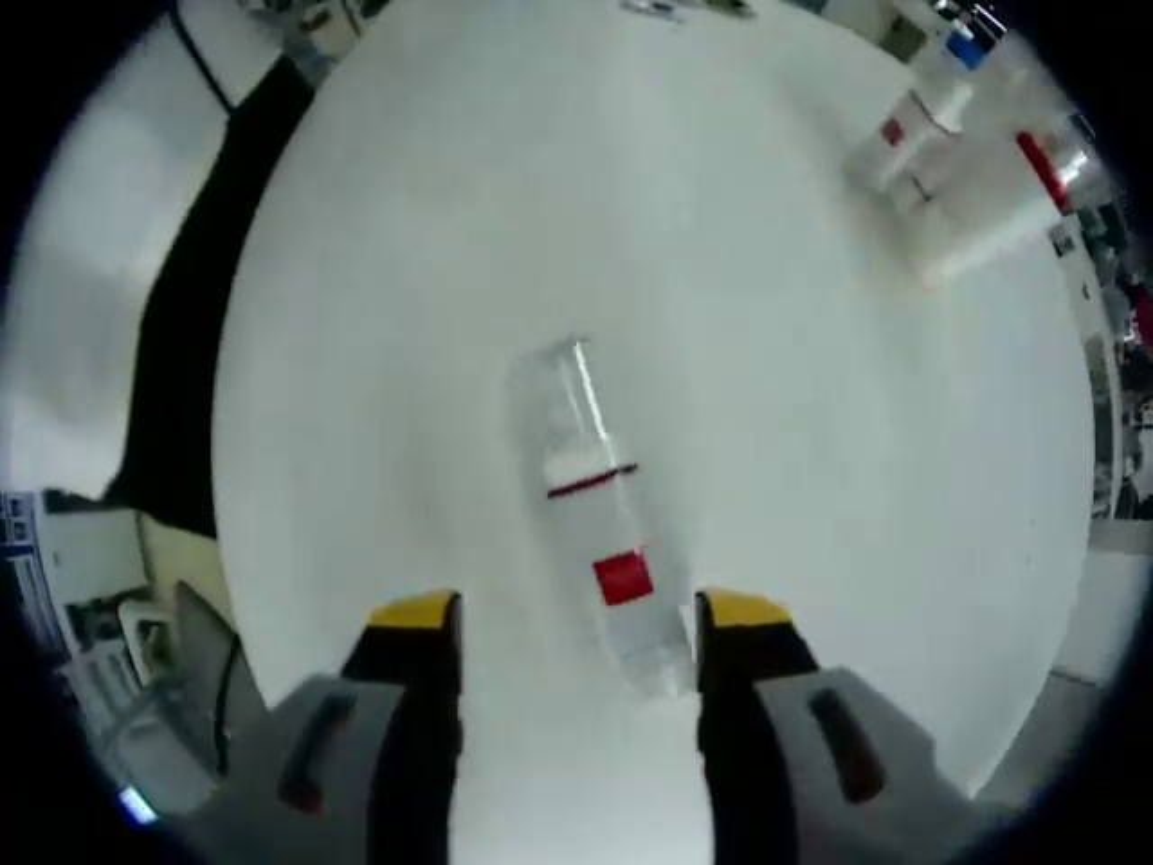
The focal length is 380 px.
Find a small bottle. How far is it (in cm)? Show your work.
Location: (595, 512)
Edges: (553, 544), (642, 510)
Size in pixels = sqrt((642 - 553)^2 + (544 - 510)^2) = 95 px
True size: about 3.4 cm
Depth = focal length * true size / size in pixels = 380 * 3.4 / 95 = 13.6 cm
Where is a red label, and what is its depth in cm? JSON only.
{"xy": [622, 575], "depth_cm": 12.8}
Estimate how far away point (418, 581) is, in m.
0.13
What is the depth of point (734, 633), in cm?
7.7
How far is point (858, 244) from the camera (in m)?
0.14
